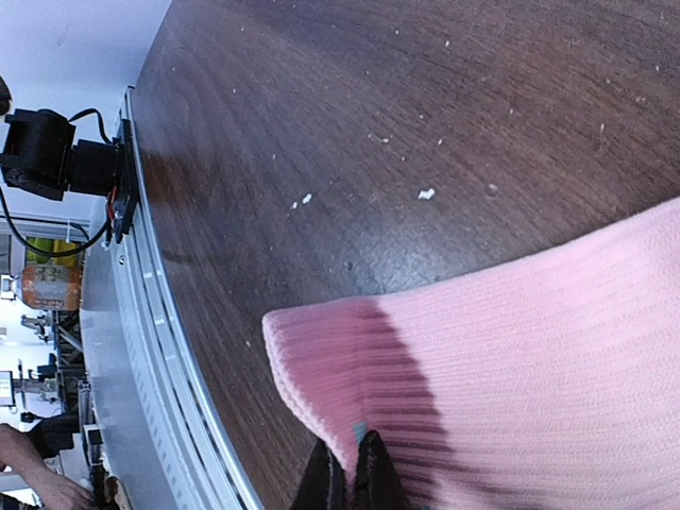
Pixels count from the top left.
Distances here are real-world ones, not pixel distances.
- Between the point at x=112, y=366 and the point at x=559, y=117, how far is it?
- Close to 49 cm.
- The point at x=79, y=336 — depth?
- It's 282 cm away.
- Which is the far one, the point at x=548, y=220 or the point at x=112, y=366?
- The point at x=112, y=366 sits farther back.
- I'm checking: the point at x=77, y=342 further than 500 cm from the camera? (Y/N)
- N
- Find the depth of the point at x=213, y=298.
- The point at x=213, y=298 sits about 18 cm away.
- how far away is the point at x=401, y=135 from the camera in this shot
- The camera is 10 cm from the point at x=401, y=135.
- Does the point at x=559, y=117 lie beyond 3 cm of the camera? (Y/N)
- Y
